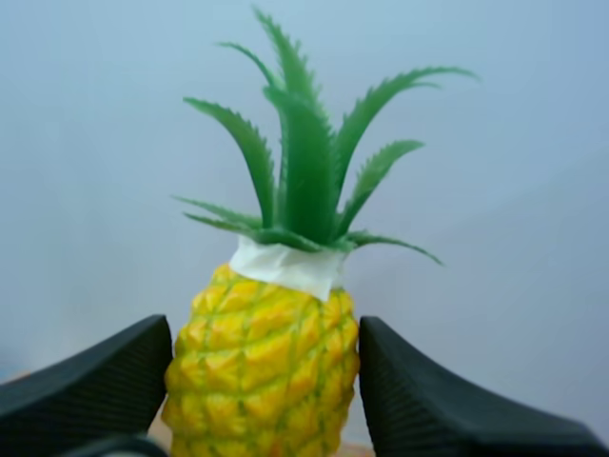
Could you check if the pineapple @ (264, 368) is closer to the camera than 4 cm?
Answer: no
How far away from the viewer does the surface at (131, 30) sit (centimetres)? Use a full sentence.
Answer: Relative to the camera, the surface at (131, 30) sits at a depth of 30.2 cm.
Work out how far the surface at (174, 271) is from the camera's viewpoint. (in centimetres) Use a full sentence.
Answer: The surface at (174, 271) is at a depth of 39.3 cm.
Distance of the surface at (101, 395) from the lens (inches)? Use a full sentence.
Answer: Looking through the camera, the surface at (101, 395) is about 3.3 in away.
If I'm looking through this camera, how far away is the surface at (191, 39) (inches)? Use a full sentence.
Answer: The depth of the surface at (191, 39) is 11.6 in.
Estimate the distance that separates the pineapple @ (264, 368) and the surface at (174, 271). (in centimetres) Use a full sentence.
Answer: As the crow flies, the pineapple @ (264, 368) to the surface at (174, 271) is 32.9 cm.
